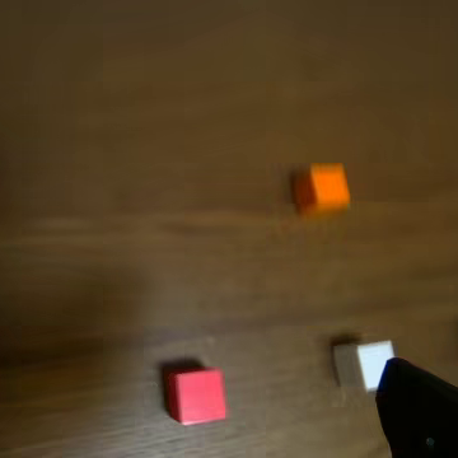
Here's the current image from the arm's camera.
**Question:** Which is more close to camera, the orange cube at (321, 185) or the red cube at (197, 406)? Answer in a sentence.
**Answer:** Of the orange cube at (321, 185) and the red cube at (197, 406), the shallower in depth is the red cube.

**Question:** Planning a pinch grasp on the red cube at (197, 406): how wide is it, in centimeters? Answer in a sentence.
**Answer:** Side to side, the width of the red cube at (197, 406) is about 3.3 cm.

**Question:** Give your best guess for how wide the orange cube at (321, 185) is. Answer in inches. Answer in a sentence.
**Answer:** To grasp the orange cube at (321, 185), the gripper must open about 1.5 in.

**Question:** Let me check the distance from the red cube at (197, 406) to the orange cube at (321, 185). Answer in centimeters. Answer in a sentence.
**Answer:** The actual distance between the red cube at (197, 406) and the orange cube at (321, 185) is close to 16.9 cm.

